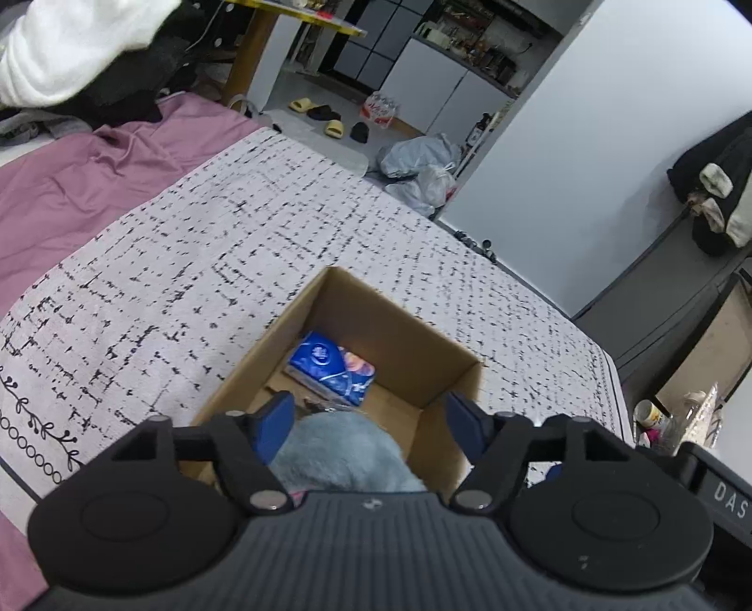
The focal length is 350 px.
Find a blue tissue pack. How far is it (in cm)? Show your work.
Position in the image: (322, 365)
Edge pixels: (294, 351), (365, 390)
Apparent size = sqrt((365 - 294)**2 + (390 - 351)**2) = 81 px
Real size ~ 7.0 cm
Depth = focal length * real size / apparent size = 350 * 7.0 / 81 = 30.2 cm
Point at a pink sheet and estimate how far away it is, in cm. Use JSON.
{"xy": [137, 162], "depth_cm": 38.8}
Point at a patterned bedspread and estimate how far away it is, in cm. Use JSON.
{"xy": [137, 327], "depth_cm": 25.7}
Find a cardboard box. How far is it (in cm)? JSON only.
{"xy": [416, 364], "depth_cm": 30.8}
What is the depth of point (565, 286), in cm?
159.5
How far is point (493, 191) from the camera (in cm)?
143.6
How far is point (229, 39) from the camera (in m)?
1.01
